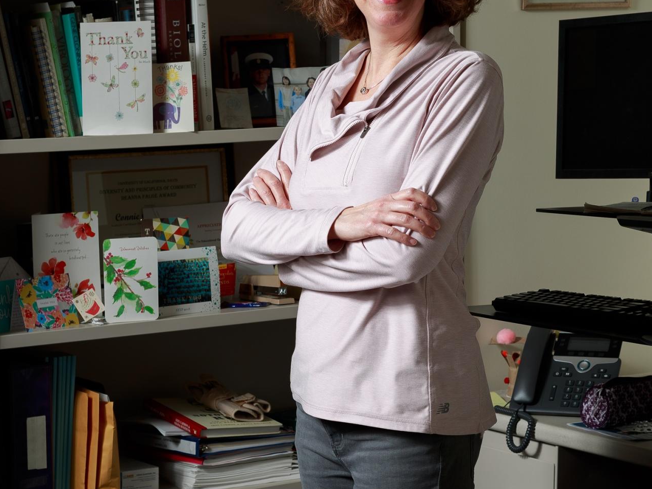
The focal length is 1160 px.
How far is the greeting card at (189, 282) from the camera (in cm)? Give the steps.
Edge pixels: (189, 248), (189, 314)
Physical size ≈ 14.7 cm
Size in the image = 314 − 248 = 66 px
Distance from the camera = focal length × physical size / size in the image = 1160 × 14.7 / 66 = 258.4 cm
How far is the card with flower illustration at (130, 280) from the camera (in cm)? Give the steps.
Edge pixels: (131, 237), (132, 321)
Physical size ≈ 18.0 cm
Size in the image = √((132 − 131)² + (321 − 237)²) = 84 px
Distance from the camera = focal length × physical size / size in the image = 1160 × 18.0 / 84 = 248.6 cm
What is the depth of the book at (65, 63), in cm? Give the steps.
Edge pixels: (55, 5), (76, 134)
Physical size ≈ 28.3 cm
Size in the image = √((76 − 55)² + (134 − 5)²) = 131 px
Distance from the camera = focal length × physical size / size in the image = 1160 × 28.3 / 131 = 250.6 cm
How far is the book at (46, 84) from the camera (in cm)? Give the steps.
Edge pixels: (33, 18), (58, 137)
Physical size ≈ 25.8 cm
Size in the image = √((58 − 33)² + (137 − 18)²) = 122 px
Distance from the camera = focal length × physical size / size in the image = 1160 × 25.8 / 122 = 245.3 cm
